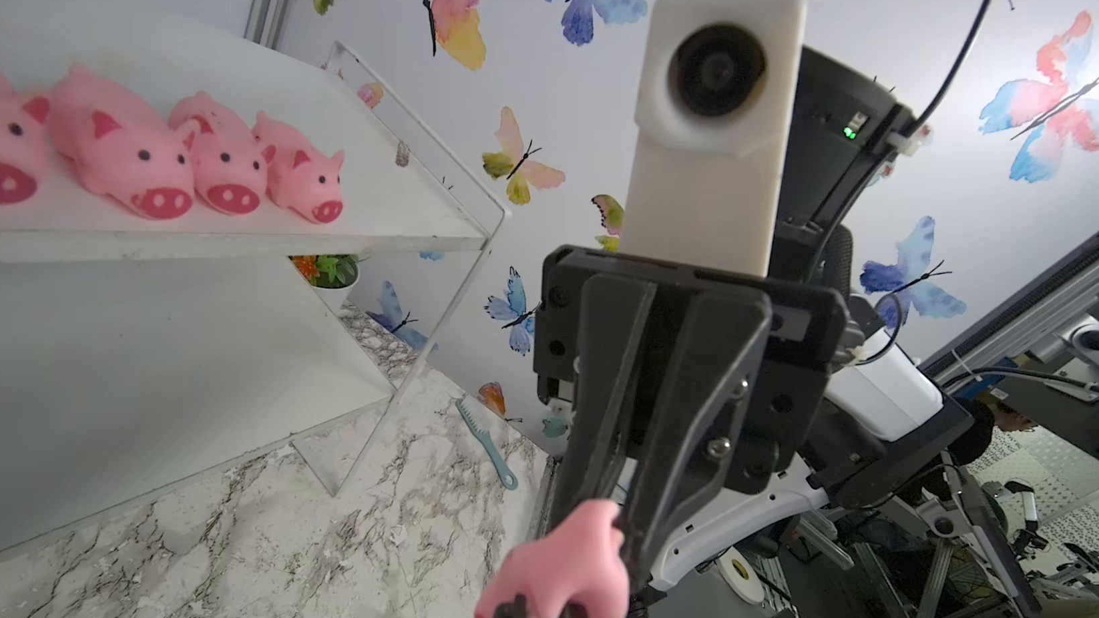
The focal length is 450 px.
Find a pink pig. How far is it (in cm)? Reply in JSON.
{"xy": [113, 135], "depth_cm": 13.9}
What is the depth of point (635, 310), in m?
0.117
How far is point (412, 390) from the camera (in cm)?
70.1
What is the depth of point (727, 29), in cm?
8.8
